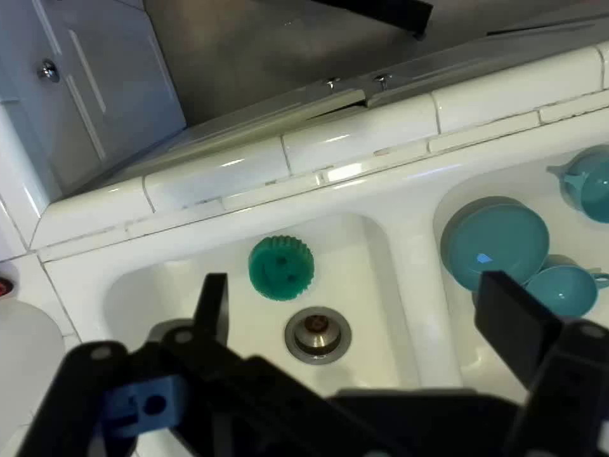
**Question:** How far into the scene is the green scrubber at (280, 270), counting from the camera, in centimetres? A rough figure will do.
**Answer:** The camera is 70 centimetres from the green scrubber at (280, 270).

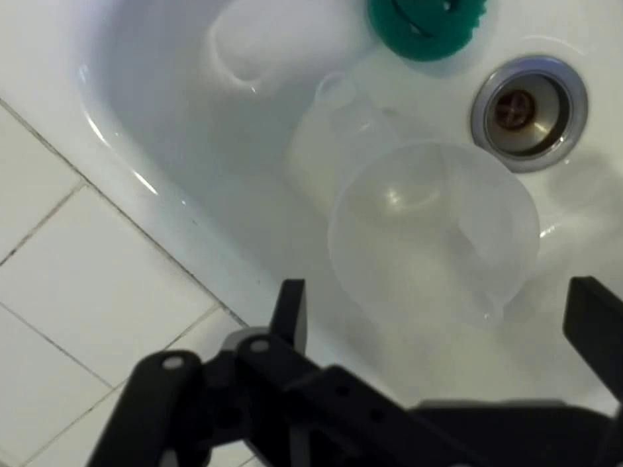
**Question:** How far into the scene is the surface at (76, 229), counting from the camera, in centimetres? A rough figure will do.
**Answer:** The camera is 31 centimetres from the surface at (76, 229).

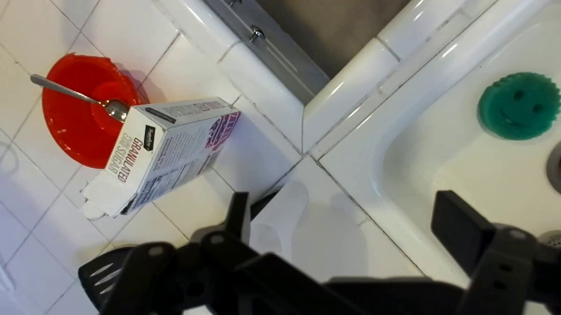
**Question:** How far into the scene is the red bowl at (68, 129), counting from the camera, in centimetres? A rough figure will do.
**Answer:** The camera is 48 centimetres from the red bowl at (68, 129).

